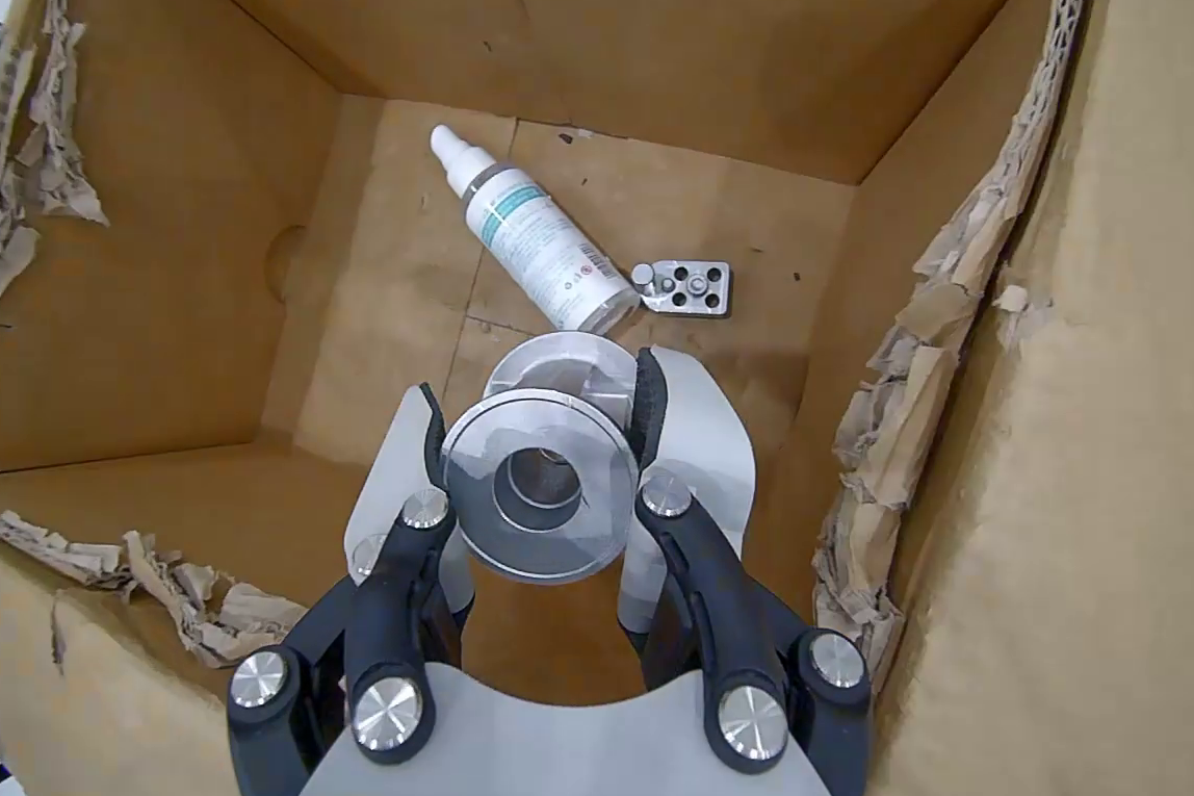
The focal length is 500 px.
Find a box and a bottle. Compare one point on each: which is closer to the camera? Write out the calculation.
Box: pixel (679, 49), depth ≈ 17.5 cm
Bottle: pixel (531, 247), depth ≈ 23.2 cm
Depths: 17.5 < 23.2
Answer: box
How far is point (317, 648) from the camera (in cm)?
7.2
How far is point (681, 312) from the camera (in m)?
0.244
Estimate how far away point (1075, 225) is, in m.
0.090
